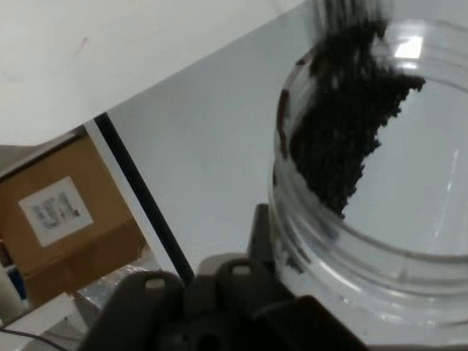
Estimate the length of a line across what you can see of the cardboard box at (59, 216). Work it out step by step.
Actual size ≈ 22.6 cm
Opposite edges: (31, 164), (93, 280)
Size in pixels = √((93 − 31)² + (280 − 164)²) = 132 px
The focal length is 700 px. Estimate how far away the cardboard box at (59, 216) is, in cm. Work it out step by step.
Distance from the camera = focal length × actual size ÷ size in pixels = 700 × 22.6 ÷ 132 = 119.8 cm
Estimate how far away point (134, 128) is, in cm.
110.1
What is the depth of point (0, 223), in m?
1.23
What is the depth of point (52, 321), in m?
1.02
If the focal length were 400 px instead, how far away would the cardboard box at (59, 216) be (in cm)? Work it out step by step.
Distance from the camera = focal length × actual size ÷ size in pixels = 400 × 22.6 ÷ 132 = 68.5 cm
